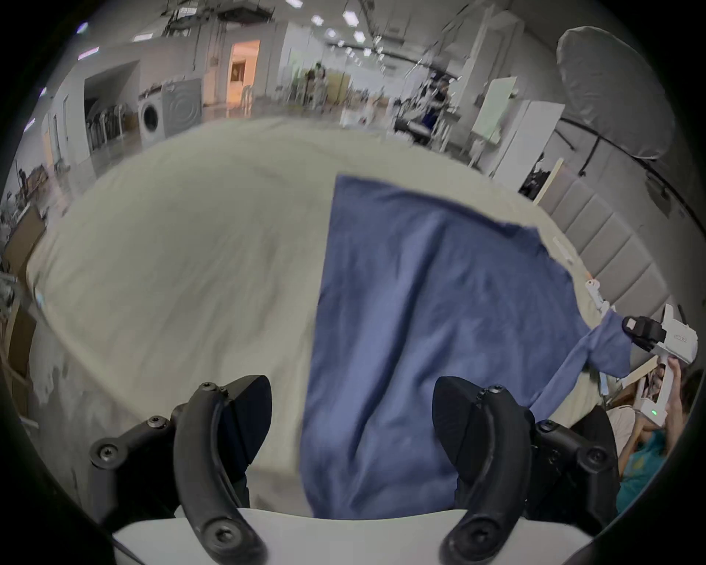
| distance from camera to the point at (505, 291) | 261 mm |
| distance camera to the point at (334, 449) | 114 mm |
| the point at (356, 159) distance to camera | 460 mm |
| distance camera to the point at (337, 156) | 453 mm |
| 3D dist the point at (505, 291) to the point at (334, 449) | 300 mm |
